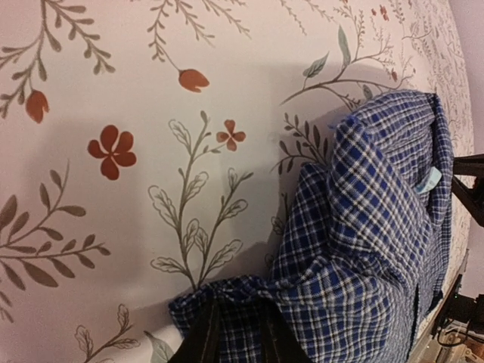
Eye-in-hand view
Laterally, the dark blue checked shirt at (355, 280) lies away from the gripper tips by 4 cm to the right.
